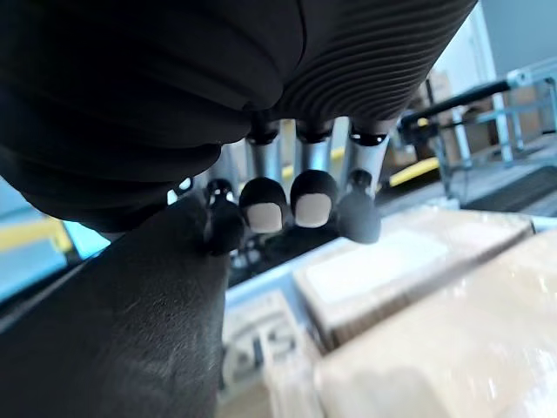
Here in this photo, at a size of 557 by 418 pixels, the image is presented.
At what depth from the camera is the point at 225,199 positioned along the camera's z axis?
106mm

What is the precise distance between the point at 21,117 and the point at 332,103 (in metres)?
0.076

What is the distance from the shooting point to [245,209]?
11.3 centimetres

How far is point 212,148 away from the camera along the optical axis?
0.075 m

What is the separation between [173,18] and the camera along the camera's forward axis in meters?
0.040

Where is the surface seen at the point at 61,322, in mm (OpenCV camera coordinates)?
(-41, 20, 51)

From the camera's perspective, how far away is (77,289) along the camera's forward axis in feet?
0.179

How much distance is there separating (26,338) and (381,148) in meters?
0.123

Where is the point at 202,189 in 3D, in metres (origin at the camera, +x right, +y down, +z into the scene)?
(-0.029, -0.013, 0.109)

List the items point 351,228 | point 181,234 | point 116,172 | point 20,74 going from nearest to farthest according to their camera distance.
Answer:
point 20,74
point 116,172
point 181,234
point 351,228

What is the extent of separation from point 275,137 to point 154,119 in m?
0.072

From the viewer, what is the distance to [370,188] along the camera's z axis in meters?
0.117

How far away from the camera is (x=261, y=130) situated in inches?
4.41

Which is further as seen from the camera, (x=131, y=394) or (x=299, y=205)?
(x=299, y=205)

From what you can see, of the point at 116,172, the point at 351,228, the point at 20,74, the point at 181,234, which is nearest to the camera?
the point at 20,74

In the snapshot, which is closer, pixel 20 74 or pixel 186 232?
pixel 20 74

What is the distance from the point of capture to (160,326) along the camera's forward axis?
0.064 metres

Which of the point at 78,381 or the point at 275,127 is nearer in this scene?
the point at 78,381

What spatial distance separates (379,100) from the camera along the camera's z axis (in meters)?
0.080

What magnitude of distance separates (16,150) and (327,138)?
0.103 meters

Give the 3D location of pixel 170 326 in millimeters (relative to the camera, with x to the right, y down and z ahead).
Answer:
(-25, 27, 66)

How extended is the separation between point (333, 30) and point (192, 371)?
91 mm
